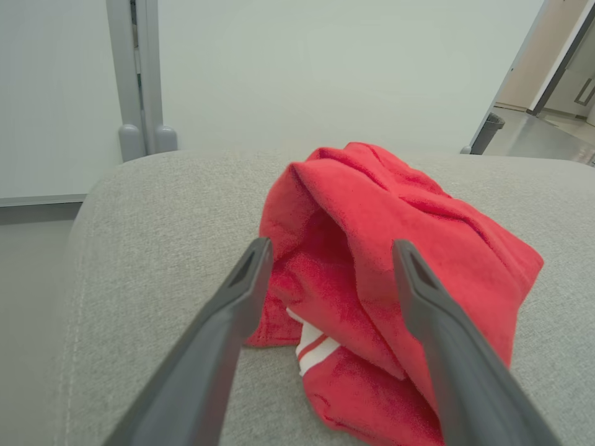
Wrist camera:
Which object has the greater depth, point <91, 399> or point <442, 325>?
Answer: It's point <91, 399>.
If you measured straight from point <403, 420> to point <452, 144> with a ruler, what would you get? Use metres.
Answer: About 1.037 m.
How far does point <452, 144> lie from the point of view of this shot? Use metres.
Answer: 0.980 m, roughly.
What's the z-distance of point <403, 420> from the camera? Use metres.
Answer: 0.127 m.
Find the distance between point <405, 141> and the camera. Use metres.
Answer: 0.902 m, roughly.
